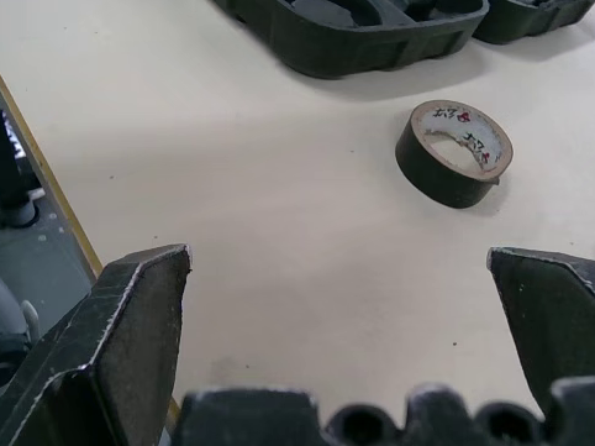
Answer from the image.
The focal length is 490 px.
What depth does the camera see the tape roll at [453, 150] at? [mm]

217 mm

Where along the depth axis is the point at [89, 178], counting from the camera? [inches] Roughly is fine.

7 in

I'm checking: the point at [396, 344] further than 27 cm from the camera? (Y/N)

N

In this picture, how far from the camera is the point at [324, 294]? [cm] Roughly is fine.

16 cm

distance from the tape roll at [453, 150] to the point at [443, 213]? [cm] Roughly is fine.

3 cm

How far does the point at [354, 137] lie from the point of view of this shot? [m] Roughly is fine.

0.22 m

